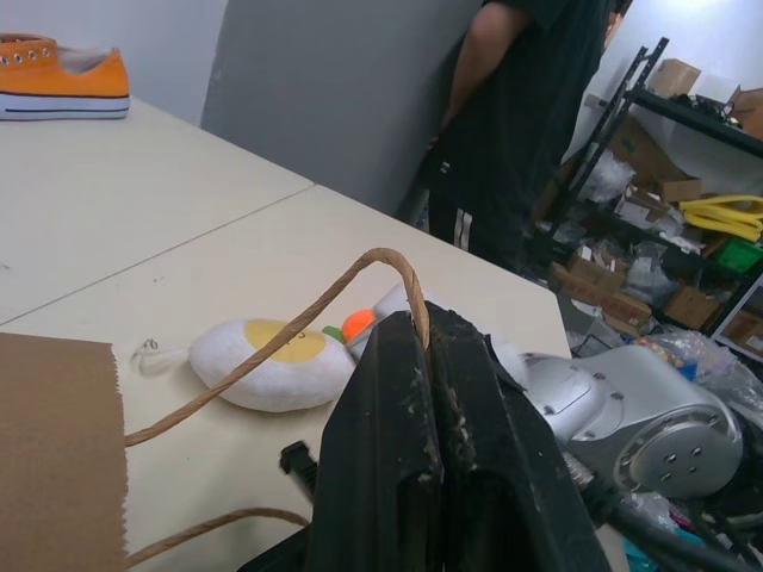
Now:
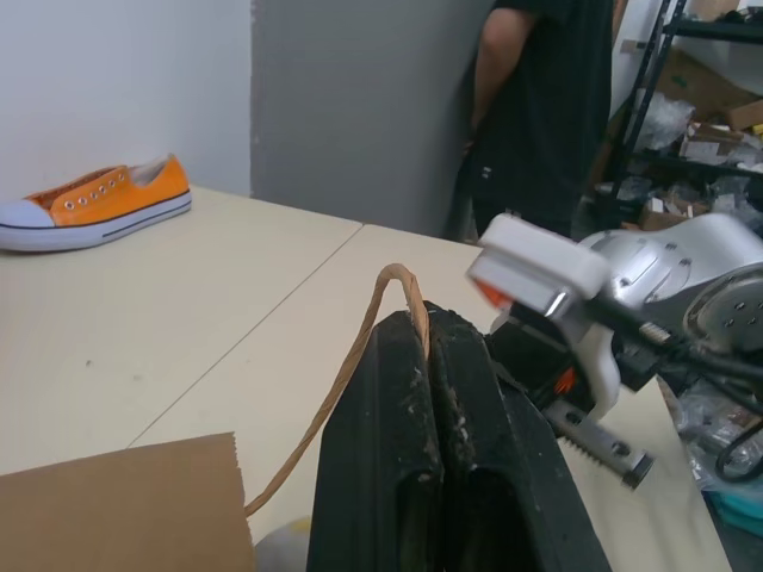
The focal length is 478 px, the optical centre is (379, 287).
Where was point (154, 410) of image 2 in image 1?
[20, 305]
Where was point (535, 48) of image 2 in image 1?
[521, 59]
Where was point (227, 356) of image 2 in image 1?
[130, 270]
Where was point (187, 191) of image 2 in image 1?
[126, 96]
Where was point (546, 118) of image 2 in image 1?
[515, 131]
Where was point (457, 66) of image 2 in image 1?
[442, 56]
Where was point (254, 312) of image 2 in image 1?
[174, 234]
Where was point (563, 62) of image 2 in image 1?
[543, 81]
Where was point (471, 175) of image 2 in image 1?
[431, 168]
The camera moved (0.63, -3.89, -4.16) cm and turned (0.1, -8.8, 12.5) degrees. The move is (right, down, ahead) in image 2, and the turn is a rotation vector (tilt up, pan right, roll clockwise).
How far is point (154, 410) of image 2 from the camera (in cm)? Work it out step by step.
Same point in image 1: (20, 305)
Lens distortion: small
With the camera's turn undone = (20, 305) rotated by (-0.1, 8.8, -12.5) degrees = (134, 367)
Disparity in y = 367 − 410 = -43 px
Pixels from centre = 367 − 287 = 80 px
Depth = (focal length × move down − pixels from centre × move ahead) / disparity = (478 × (-3.89) − 80 × (-4.16)) / (-43) = (-1859.42 − (-332.8)) / (-43) = -1526.62 / (-43) = 35.5 cm
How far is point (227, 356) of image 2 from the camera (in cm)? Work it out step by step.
Same point in image 1: (130, 270)
Lens distortion: small
With the camera's turn undone = (130, 270) rotated by (-0.1, 8.8, -12.5) degrees = (219, 315)
Disparity in y = 315 − 356 = -41 px
Pixels from centre = 315 − 287 = 28 px
Depth = (focal length × move down − pixels from centre × move ahead) / disparity = (478 × (-3.89) − 28 × (-4.16)) / (-41) = (-1859.42 − (-116.48)) / (-41) = -1742.94 / (-41) = 42.5 cm
